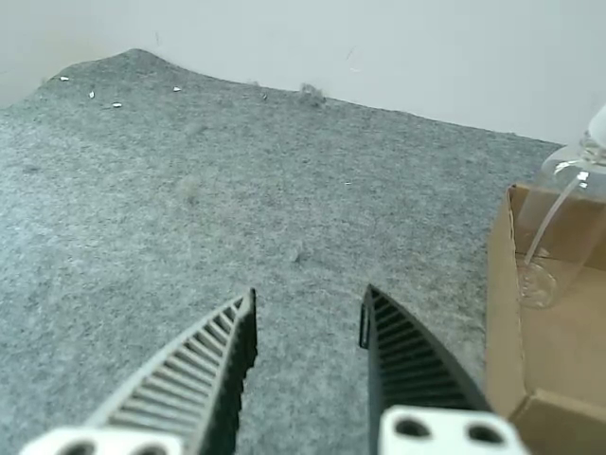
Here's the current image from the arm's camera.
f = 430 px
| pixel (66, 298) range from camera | 27 centimeters |
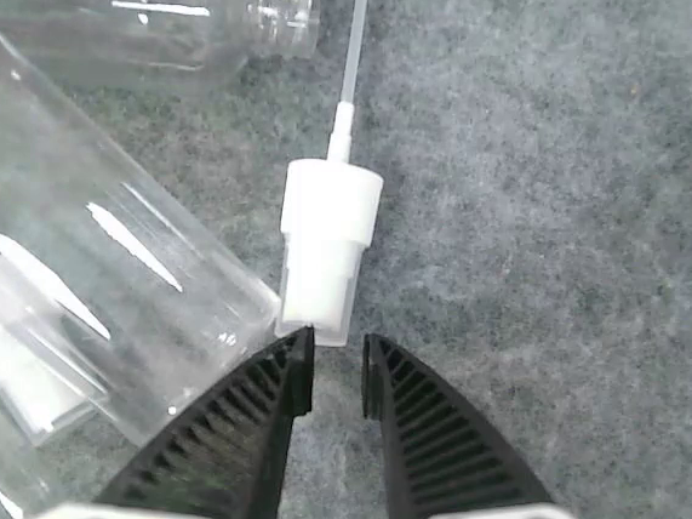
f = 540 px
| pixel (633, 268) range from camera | 14 centimeters |
